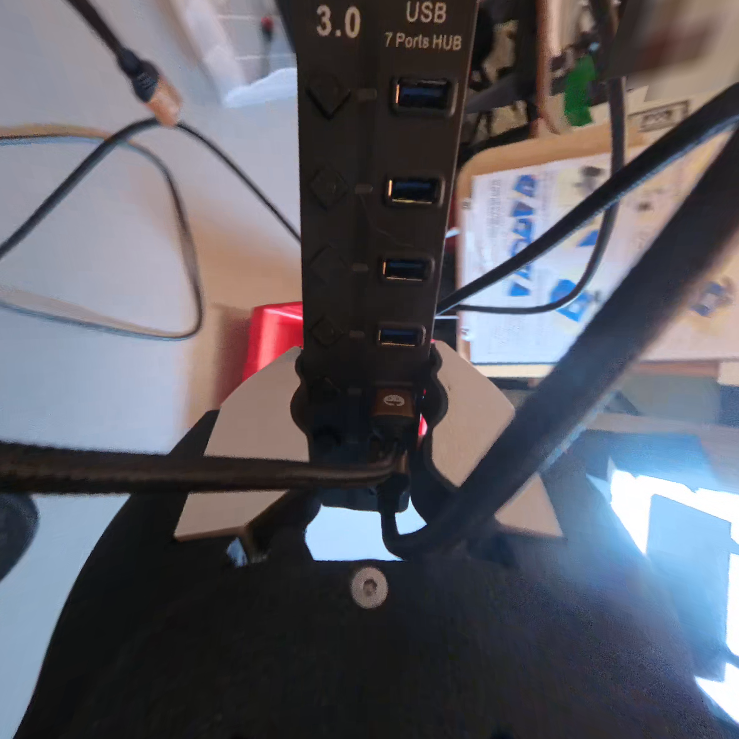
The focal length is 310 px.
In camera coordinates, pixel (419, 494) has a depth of 79 millimetres.
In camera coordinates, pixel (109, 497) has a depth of 293 millimetres.
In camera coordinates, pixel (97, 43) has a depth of 264 millimetres.
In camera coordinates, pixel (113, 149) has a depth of 277 millimetres.
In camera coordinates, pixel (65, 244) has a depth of 259 millimetres.
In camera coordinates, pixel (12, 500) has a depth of 236 millimetres.
